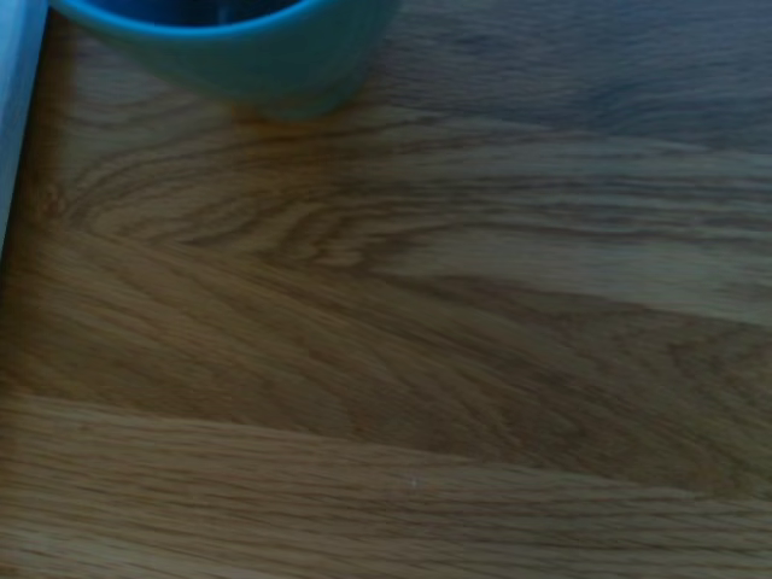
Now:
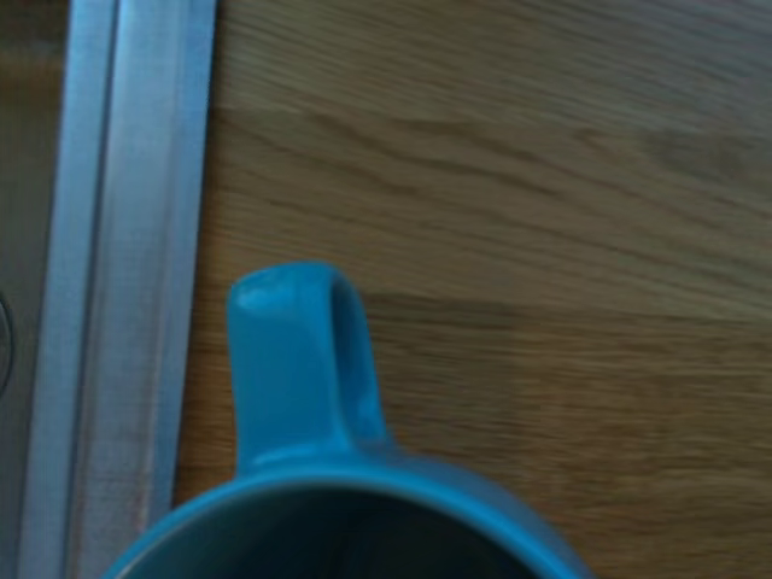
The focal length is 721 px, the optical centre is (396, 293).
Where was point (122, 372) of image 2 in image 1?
out of view
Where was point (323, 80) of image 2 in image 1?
out of view
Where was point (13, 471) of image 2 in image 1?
out of view
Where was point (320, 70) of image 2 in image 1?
out of view
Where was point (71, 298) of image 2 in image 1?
out of view
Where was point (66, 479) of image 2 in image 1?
out of view
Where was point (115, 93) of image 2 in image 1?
out of view
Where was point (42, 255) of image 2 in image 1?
out of view
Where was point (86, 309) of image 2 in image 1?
out of view
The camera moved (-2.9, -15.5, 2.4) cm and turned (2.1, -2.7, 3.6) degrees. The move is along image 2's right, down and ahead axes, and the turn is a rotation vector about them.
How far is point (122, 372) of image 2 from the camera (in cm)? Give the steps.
In image 1: out of view, so can't triangulate
Estimated depth ≈ 19.5 cm
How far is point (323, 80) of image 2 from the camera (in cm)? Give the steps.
In image 1: out of view, so can't triangulate
Estimated depth ≈ 20.6 cm
